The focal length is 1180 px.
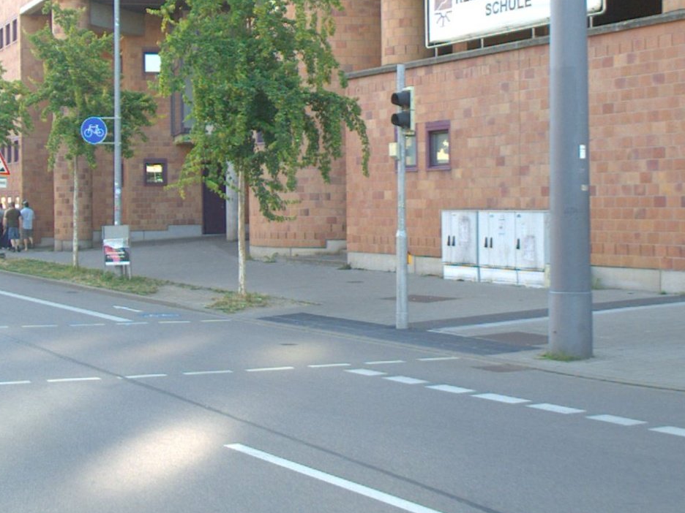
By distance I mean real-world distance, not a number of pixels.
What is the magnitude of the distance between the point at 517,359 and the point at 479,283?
10.3 m

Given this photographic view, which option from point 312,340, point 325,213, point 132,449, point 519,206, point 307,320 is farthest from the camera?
point 325,213

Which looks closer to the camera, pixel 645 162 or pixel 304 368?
pixel 304 368

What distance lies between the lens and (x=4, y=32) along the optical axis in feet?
151

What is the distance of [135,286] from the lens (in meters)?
27.9

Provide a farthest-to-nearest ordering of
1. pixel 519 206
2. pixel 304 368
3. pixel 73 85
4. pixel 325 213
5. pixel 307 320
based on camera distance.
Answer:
pixel 325 213 > pixel 73 85 > pixel 519 206 > pixel 307 320 > pixel 304 368

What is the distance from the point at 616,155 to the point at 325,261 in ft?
38.3

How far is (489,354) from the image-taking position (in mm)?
14198

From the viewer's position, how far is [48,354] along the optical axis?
1483 cm

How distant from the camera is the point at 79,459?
796 centimetres

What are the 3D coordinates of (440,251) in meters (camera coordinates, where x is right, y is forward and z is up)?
(2.11, 25.72, 0.13)

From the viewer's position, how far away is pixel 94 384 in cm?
1174

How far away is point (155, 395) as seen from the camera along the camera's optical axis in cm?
1105

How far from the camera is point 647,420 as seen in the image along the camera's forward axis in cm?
970

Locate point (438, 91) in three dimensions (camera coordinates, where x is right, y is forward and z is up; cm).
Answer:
(207, 2562, 342)

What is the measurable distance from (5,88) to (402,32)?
78.6 feet

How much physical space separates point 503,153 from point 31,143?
19988mm

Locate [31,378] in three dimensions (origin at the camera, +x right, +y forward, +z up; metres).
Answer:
(-3.21, 12.10, -1.20)

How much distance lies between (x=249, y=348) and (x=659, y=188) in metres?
8.55

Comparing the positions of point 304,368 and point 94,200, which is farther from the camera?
point 94,200

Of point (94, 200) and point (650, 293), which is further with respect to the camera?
point (94, 200)

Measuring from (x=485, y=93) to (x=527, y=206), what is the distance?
2.51 meters

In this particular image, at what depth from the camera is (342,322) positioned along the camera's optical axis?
1861cm
